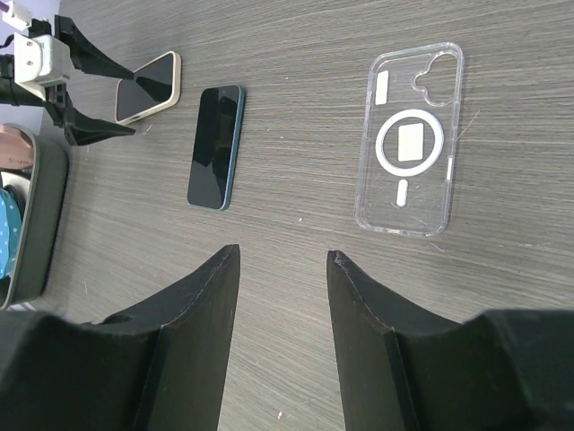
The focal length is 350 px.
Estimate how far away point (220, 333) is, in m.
0.110
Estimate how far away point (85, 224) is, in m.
0.609
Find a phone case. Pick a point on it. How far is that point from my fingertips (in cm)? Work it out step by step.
Where the fingertips would meet: at (281, 257), depth ≈ 14.9 cm
Phone case: at (409, 132), depth ≈ 29.0 cm
Ahead = object depth - fingertip depth = 29.0 - 14.9 = 14.1 cm
Right of the fingertips ≈ 10.3 cm
Down from the fingertips ≈ -8.6 cm
Total distance = √(ahead² + right² + down²) = √(14.1² + 10.3² + (-8.6)²) = 19.5 cm
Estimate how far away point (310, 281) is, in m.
0.336
